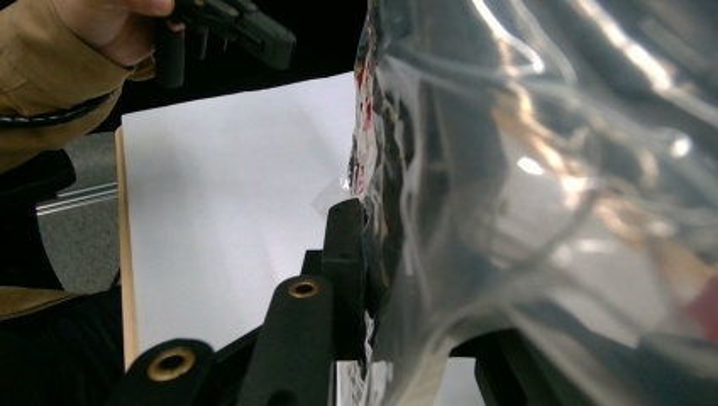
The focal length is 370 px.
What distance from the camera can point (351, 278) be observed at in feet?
0.272

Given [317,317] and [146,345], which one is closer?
[317,317]

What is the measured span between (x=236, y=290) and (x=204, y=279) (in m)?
0.035

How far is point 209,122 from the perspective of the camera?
0.522 metres

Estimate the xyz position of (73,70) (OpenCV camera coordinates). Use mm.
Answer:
(-235, -110, 302)

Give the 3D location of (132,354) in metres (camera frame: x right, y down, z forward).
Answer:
(-0.198, 0.133, 0.320)

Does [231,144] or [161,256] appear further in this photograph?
[231,144]

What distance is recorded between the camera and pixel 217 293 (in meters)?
0.349

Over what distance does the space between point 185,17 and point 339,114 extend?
0.308 meters

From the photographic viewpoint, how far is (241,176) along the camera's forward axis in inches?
17.80

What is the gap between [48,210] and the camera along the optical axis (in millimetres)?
1256

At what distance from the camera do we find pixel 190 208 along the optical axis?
416 millimetres

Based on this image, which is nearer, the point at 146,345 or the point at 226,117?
the point at 146,345

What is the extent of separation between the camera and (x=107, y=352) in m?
0.377

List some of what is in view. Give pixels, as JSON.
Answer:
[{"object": "crinkled film", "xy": [542, 195]}]

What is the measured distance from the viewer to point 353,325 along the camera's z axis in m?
0.079

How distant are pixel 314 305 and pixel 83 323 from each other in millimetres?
457

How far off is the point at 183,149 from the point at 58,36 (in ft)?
0.686
